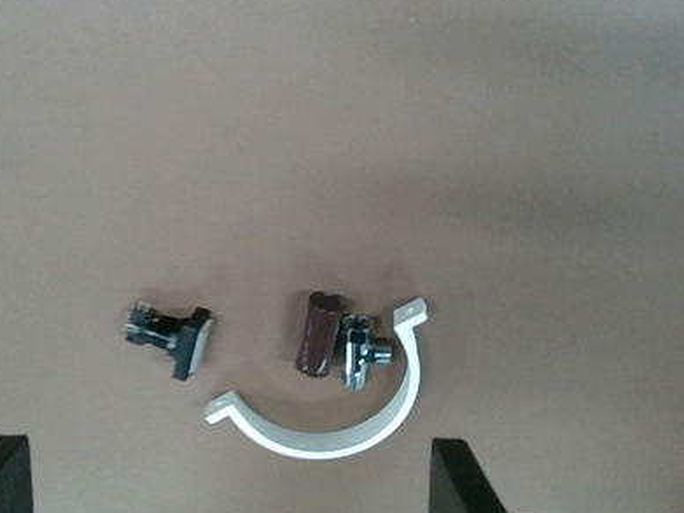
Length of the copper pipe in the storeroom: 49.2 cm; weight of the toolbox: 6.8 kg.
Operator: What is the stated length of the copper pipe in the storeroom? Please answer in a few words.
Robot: 49.2 cm
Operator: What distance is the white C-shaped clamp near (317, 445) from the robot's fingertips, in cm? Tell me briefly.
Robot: 42.2 centimetres away.
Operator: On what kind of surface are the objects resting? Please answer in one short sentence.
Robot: The objects are resting on a plain, brownish surface.
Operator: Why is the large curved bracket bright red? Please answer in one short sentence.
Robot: The large curved bracket is not red; it is white.
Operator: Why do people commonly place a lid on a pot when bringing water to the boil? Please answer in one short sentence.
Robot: A lid traps heat and steam, so the water boils sooner.
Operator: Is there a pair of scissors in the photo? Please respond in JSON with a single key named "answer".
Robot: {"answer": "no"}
